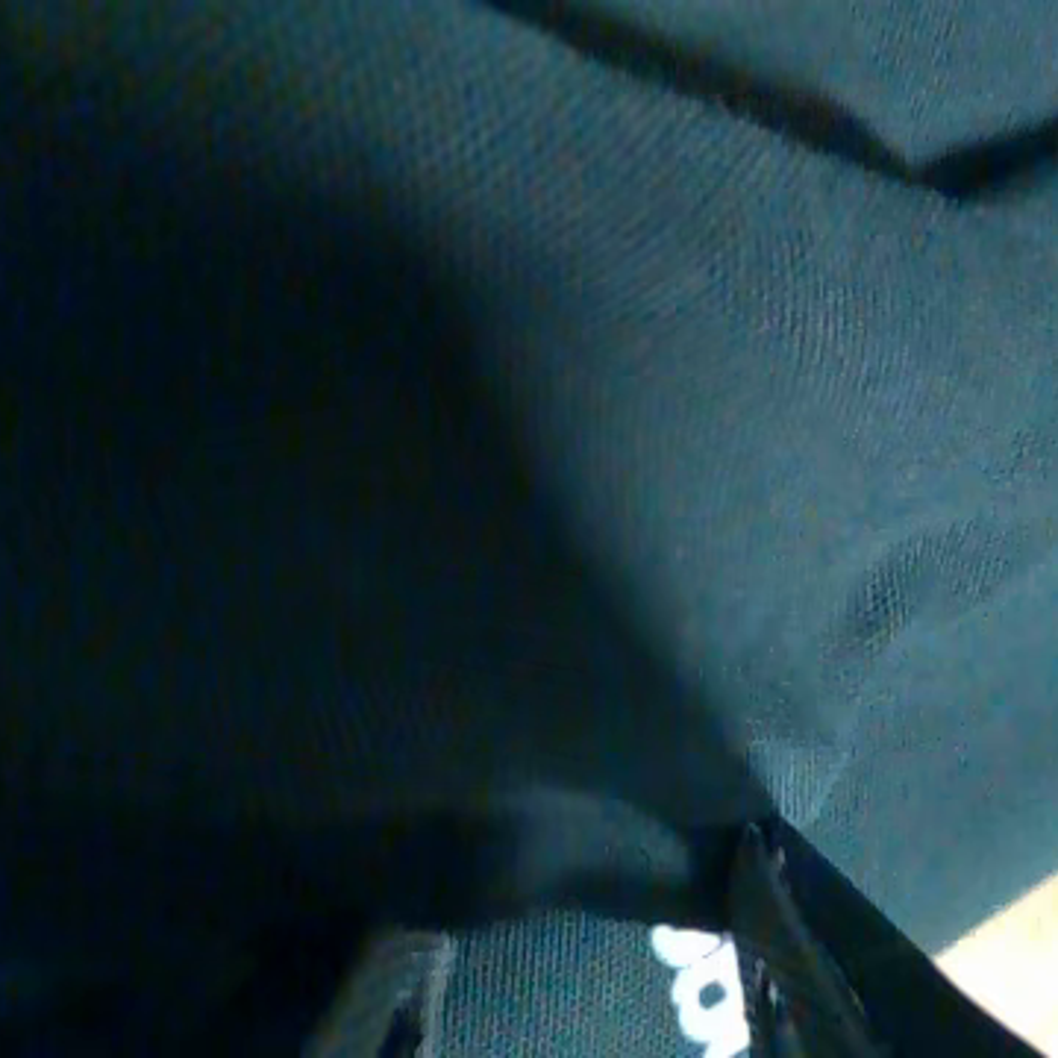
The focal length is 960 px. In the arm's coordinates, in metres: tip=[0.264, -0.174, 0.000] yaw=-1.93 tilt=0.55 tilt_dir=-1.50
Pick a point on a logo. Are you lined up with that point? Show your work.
Logo: at (689, 988)
Going straight down, the gripper lands at: (561, 848)
Error right in the image ≈ 0.014 m
Error up in the image ≈ -0.018 m
Image right, in the arm's axes = (cos(yaw), sin(yaw)) = (cos(-1.93), sin(-1.93)) = (-0.352, -0.936)
Image up, in the arm's axes = (-sin(yaw), cos(yaw)) = (0.936, -0.352)
Move = error right × image right + error up × image up = 0.014 × (-0.352, -0.936) + (-0.018) × (0.936, -0.352) = (-0.022, -0.007) m
Target = tip + move = (0.264, -0.174) + (-0.022, -0.007) = (0.242, -0.181) m
Distance to move = √((-0.022)² + (-0.007)²) = 0.023 m
Lined up (within 0.02 m)? 0.023 ≥ 0.02, so no
